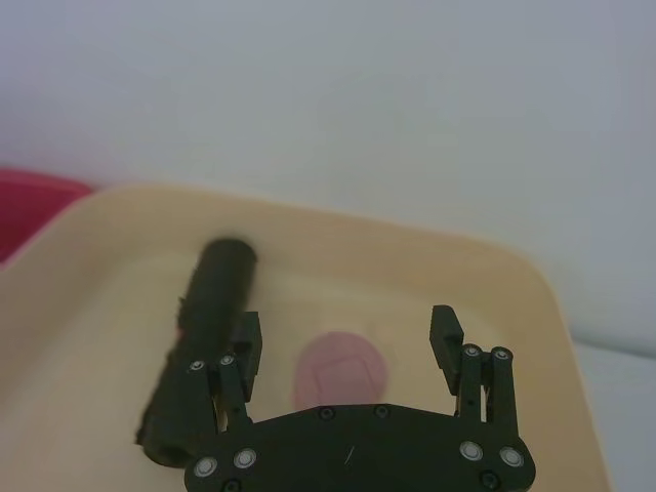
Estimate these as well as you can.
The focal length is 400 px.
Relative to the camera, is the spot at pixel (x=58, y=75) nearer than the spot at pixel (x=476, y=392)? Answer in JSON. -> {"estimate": false}
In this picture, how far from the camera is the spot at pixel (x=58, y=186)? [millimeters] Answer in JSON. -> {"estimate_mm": 326}
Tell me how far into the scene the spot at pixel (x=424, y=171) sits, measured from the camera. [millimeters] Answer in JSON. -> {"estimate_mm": 268}
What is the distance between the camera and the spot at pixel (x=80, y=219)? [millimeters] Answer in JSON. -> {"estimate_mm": 299}
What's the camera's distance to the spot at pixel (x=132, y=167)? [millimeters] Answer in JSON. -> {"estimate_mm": 336}
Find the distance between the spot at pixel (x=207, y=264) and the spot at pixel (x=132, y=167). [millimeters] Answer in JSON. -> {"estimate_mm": 110}
